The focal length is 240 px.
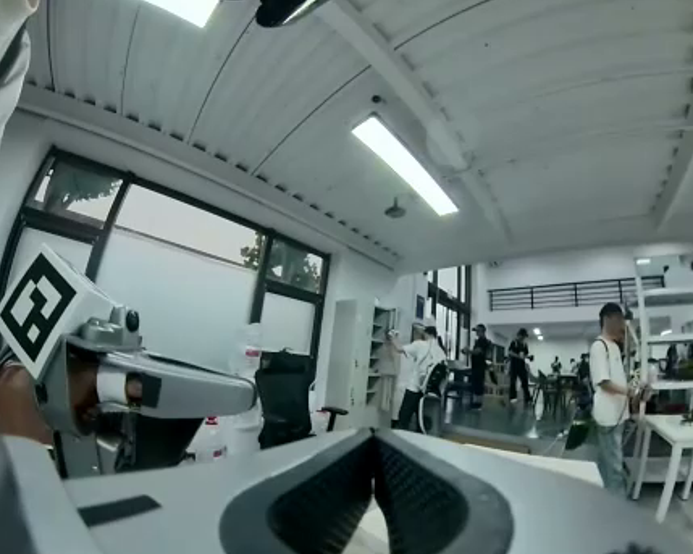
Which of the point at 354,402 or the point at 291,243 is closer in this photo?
the point at 354,402

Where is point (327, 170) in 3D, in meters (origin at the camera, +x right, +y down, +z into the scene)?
(-0.209, -1.074, 2.398)

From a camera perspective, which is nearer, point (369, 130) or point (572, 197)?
point (369, 130)

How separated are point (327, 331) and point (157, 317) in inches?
78.47

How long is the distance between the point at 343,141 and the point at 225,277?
1897 mm

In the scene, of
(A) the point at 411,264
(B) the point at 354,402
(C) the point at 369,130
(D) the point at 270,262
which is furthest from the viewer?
(A) the point at 411,264

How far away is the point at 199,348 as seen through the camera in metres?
2.39

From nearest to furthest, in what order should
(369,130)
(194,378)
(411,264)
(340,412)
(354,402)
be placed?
(194,378), (369,130), (340,412), (354,402), (411,264)

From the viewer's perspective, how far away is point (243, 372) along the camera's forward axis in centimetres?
199.5

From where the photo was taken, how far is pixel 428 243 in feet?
11.73

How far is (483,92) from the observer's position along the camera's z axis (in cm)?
132.1

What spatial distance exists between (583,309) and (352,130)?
4.78 meters

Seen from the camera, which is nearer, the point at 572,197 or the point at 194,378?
the point at 194,378

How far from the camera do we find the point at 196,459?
1.49 m

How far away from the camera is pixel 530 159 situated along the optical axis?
170.1 centimetres

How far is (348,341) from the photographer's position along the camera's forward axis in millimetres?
2865

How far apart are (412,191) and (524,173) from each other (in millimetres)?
1140

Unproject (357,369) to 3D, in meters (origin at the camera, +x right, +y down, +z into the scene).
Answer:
(0.120, 1.097, 2.752)

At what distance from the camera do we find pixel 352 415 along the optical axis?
8.494 feet

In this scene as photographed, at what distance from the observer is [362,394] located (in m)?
2.74

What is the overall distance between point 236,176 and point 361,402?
9.543 feet

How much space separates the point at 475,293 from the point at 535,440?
302.8 centimetres

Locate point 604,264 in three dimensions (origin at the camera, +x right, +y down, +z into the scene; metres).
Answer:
(4.700, -0.416, 3.023)
